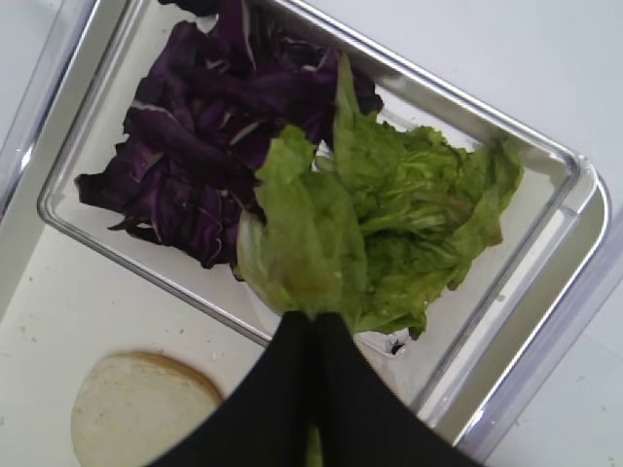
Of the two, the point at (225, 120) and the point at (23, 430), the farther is the point at (23, 430).
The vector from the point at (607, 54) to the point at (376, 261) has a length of 0.146m.
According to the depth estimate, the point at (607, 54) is 0.225m from the camera.
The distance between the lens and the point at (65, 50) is 0.243m.
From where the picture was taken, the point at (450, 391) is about 0.253m away.
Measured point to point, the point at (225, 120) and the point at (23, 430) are 0.227m apart.
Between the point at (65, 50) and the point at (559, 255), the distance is 0.267m.
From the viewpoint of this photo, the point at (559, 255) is 0.234m away.
